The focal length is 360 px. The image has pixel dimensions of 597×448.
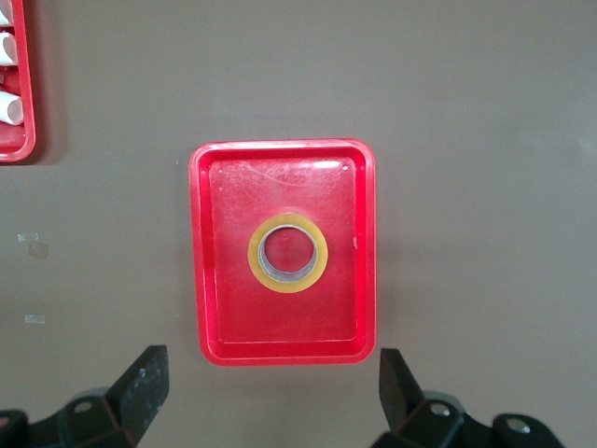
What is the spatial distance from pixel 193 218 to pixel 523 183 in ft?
1.631

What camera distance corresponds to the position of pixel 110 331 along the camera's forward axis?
572 mm

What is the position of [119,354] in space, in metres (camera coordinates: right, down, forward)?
(-0.291, 0.207, 0.576)

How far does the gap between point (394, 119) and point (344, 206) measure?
14.7cm

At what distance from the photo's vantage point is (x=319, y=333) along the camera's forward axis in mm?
569

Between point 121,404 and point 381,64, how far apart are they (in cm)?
53.4

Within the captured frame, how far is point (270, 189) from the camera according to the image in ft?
1.790

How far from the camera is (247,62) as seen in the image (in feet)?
1.726

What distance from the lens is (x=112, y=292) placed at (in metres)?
0.565

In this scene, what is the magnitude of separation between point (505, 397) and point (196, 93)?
0.681 meters

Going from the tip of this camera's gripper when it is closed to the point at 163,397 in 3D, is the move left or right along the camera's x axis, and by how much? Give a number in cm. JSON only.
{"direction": "left", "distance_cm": 4.5}

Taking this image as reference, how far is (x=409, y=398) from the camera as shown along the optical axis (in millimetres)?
115

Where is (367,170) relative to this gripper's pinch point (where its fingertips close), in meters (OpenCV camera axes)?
(0.106, -0.139, 0.355)

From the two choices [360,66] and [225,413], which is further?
[225,413]

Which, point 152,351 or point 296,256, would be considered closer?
point 152,351

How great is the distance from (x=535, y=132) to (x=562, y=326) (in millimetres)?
308

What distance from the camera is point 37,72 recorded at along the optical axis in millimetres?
529

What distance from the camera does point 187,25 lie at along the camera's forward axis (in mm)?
521

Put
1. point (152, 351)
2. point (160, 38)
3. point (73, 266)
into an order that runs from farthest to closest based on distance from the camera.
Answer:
point (73, 266)
point (160, 38)
point (152, 351)

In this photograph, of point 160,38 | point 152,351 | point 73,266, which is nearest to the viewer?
point 152,351

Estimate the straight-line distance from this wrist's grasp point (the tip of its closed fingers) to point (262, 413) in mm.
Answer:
492

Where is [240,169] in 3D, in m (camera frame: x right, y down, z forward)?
(-0.091, -0.084, 0.542)

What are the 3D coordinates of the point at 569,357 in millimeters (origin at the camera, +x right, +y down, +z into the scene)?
(430, 212, 573)

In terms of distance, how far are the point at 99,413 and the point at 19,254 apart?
1.942 ft

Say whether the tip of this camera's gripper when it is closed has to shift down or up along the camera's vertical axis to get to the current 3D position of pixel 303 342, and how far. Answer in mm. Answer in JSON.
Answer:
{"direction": "down", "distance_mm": 124}

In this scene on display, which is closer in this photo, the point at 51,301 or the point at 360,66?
the point at 360,66

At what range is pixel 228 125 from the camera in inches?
21.11
